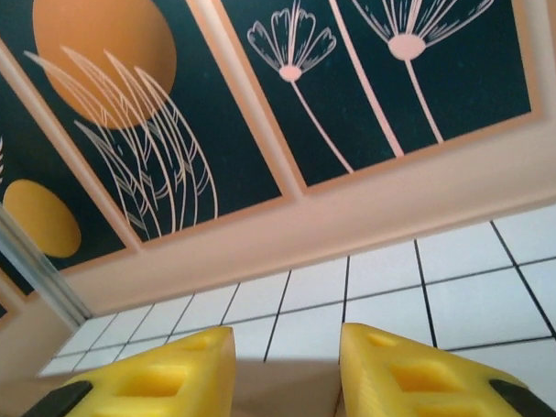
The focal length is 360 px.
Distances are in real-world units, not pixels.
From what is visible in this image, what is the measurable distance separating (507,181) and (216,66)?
1.411ft

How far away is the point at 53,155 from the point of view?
64.3cm

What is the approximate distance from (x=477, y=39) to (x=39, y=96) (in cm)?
64.9

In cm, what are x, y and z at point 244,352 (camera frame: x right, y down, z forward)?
(-4.4, 18.8, 47.2)

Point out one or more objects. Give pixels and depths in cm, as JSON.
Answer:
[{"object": "cardboard", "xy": [284, 402], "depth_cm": 36.8}]

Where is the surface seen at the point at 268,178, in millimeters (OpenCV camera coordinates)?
(-14, -47, 570)

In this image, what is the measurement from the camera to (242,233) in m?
0.631

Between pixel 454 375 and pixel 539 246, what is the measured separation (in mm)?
431

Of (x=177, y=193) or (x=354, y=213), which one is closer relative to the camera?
(x=354, y=213)

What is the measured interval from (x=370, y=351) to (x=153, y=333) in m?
0.616

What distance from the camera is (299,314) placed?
19.22 inches

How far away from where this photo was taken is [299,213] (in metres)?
0.587

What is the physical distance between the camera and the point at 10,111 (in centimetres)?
61.8

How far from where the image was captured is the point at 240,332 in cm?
50.8

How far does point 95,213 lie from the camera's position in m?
0.688

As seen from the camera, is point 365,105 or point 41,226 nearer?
point 365,105

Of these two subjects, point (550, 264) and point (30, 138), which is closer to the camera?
point (550, 264)

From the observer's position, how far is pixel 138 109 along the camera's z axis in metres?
0.563
